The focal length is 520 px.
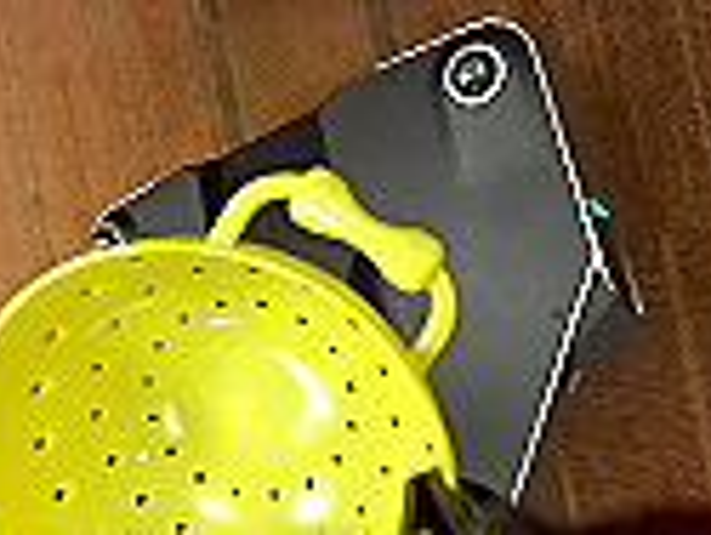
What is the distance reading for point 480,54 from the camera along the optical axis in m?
0.45

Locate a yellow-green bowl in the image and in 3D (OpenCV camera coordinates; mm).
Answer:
[201,401], at (-45, 39, 150)

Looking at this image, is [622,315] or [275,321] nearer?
[275,321]

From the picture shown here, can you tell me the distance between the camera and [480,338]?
1.451 ft

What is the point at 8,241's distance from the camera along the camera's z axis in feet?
4.41

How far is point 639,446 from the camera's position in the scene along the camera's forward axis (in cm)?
68.7

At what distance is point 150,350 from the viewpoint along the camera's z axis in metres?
0.14

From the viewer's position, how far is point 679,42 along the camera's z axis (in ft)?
2.05

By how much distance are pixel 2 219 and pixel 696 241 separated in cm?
152.3

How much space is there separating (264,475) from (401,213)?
0.36 meters

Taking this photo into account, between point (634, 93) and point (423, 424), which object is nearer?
point (423, 424)

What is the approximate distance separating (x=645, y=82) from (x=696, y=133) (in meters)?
0.09

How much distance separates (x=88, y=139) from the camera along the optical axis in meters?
1.15

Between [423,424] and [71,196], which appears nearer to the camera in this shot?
[423,424]

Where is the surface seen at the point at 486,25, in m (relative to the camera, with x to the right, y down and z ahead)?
(0.117, -0.217, 0.458)

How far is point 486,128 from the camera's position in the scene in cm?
45.1

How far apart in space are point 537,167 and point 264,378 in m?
0.36

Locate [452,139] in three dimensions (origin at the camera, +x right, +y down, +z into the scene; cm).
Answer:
(8.8, -11.7, 46.8)
